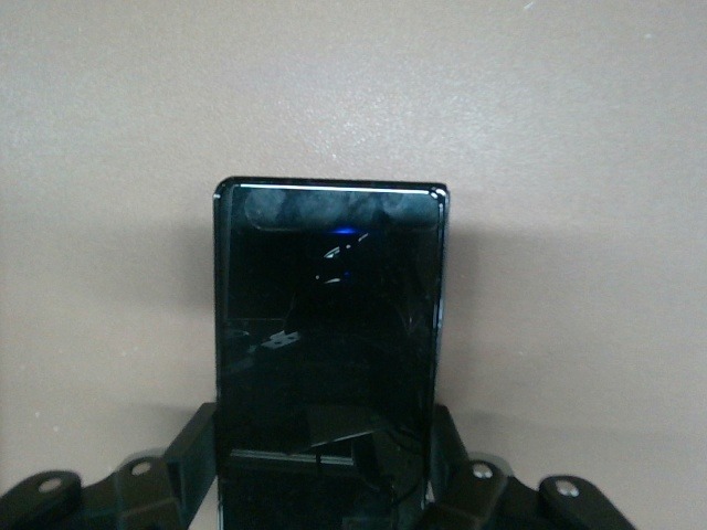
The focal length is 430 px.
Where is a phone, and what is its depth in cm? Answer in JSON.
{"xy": [327, 265], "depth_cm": 12.9}
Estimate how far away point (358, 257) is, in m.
0.128
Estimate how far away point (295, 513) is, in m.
0.139
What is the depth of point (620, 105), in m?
0.127
